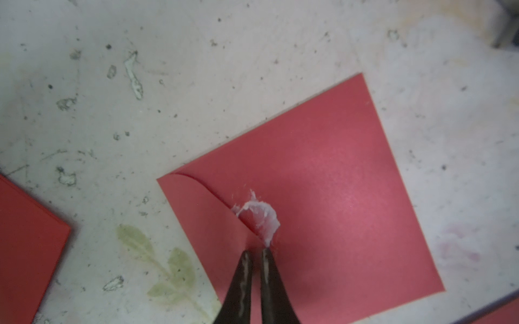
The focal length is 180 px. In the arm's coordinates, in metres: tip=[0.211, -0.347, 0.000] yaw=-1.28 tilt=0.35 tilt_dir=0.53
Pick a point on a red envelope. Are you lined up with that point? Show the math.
Red envelope: pixel (314, 161)
Where the gripper would land: (256, 258)
Gap right in the picture ≈ 0.028 m
Gap up in the picture ≈ 0.049 m
Picture right, in the arm's axes = (cos(yaw), sin(yaw)) = (cos(-1.28), sin(-1.28)) = (0.287, -0.958)
Picture up, in the arm's axes = (-sin(yaw), cos(yaw)) = (0.958, 0.287)
Move = gap right × picture right + gap up × picture up = 0.028 × (0.287, -0.958) + 0.049 × (0.958, 0.287) = (0.055, -0.013) m
Target = tip + move = (0.211, -0.347) + (0.055, -0.013) = (0.266, -0.360) m
Distance to move = √(0.055² + (-0.013)²) = 0.057 m
Lined up (within 0.02 m)? 0.057 ≥ 0.02, so no
